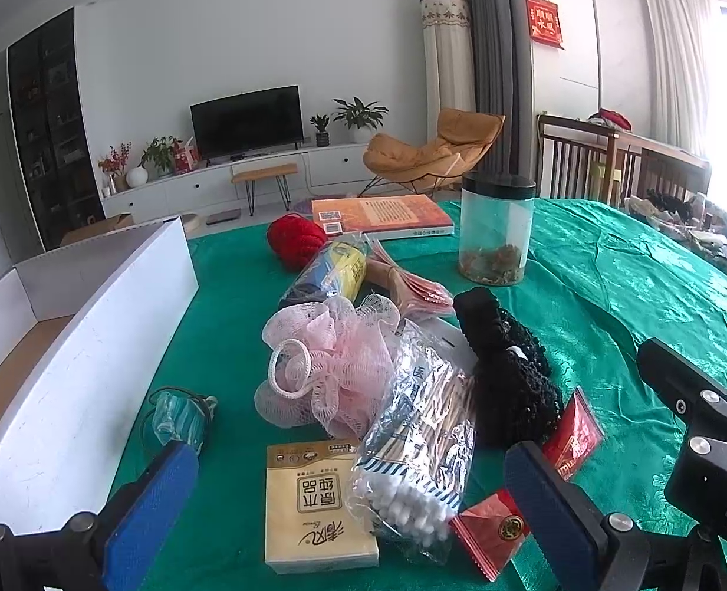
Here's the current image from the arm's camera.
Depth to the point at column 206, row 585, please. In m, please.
0.132
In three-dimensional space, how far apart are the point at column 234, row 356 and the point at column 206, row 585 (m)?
0.205
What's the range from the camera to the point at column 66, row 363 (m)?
0.167
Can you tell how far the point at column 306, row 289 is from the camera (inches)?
11.7
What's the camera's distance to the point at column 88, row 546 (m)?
0.044
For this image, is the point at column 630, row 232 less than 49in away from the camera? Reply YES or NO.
YES
